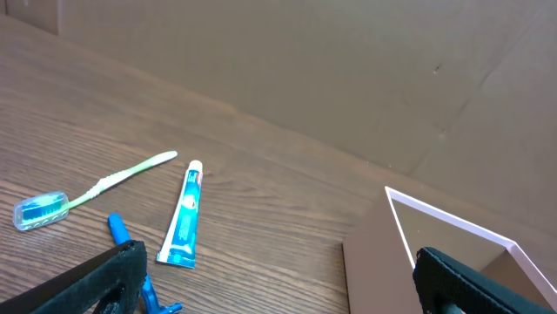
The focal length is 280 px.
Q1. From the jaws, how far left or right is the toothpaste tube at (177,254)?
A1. Looks like 0.093 m left.

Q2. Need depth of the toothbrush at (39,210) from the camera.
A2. The depth is 0.233 m.

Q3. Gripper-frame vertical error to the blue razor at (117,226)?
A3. The up/down move of the end effector in its own frame that lines it up with the blue razor at (117,226) is 0.095 m down.

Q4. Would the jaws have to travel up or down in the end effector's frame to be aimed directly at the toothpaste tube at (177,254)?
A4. It's down.

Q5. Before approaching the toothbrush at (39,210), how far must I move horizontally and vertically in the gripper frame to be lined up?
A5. The gripper should go 0.199 m left and 0.070 m down.

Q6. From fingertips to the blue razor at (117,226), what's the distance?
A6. 0.216 m away.

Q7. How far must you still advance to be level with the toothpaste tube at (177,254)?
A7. Approx. 0.122 m.

